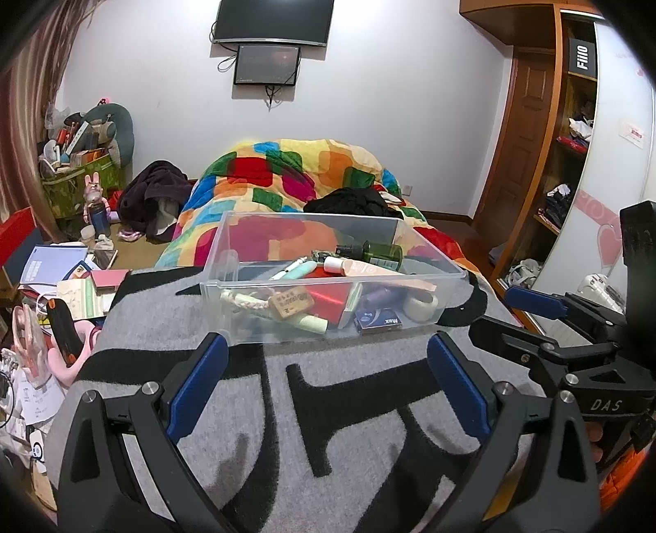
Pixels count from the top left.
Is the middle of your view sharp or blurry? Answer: Mostly sharp
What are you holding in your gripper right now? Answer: Nothing, my gripper is open and empty.
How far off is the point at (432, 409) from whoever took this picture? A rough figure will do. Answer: ~7 inches
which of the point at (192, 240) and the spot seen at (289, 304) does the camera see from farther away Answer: The point at (192, 240)
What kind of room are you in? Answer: A cluttered bedroom
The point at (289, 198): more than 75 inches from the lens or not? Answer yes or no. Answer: No
